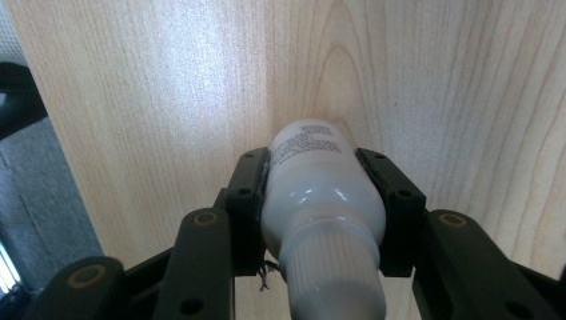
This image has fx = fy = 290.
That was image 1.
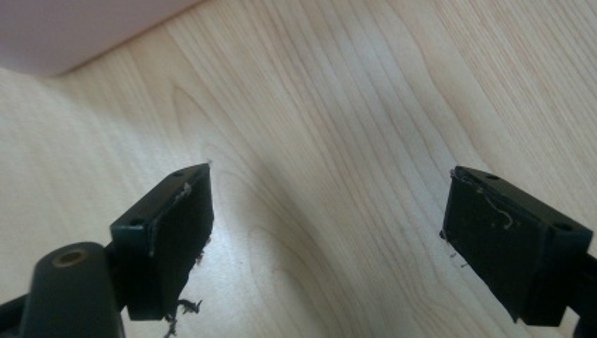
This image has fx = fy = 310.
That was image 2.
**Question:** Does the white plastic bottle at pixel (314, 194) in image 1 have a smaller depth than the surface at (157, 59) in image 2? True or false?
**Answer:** True

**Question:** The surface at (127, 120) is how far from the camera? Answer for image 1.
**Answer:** Roughly 12.6 cm

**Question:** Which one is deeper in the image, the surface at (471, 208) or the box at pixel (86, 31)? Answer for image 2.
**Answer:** The box at pixel (86, 31)

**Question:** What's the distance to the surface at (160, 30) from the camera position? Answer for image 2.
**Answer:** Roughly 14.7 cm

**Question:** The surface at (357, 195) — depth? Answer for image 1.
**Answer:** Roughly 7.1 cm

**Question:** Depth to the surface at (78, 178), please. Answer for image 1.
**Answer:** Roughly 14.0 cm

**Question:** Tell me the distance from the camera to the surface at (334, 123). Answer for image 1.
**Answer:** Roughly 12.5 cm

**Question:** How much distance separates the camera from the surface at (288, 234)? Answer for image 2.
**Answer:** Roughly 14.3 cm

